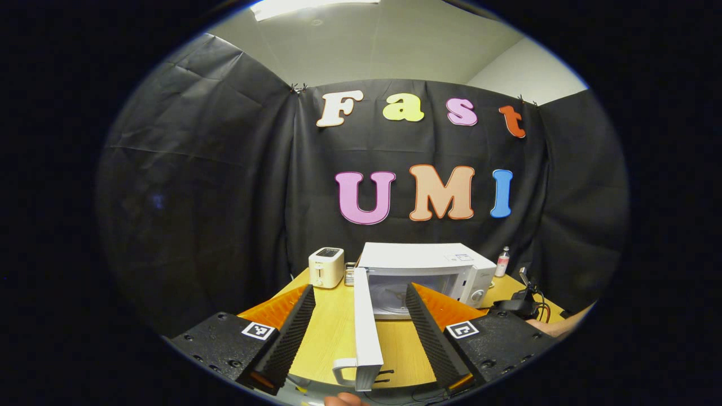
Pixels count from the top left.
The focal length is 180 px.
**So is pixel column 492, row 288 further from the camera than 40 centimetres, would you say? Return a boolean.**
True

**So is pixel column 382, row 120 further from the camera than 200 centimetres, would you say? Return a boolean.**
False

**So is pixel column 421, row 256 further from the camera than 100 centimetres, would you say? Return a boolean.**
False

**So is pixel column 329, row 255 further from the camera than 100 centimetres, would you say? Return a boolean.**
False

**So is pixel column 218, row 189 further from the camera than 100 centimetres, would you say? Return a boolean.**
False

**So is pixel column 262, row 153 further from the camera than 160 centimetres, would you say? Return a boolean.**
False

